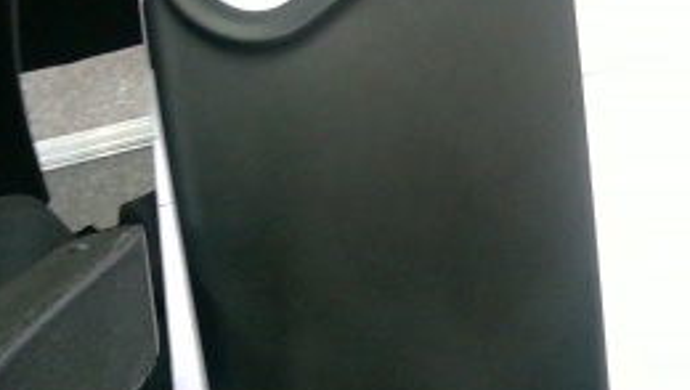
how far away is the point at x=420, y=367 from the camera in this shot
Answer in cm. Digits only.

10.7

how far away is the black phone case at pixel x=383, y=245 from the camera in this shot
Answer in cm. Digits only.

10.7

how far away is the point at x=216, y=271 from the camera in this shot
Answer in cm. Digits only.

10.5

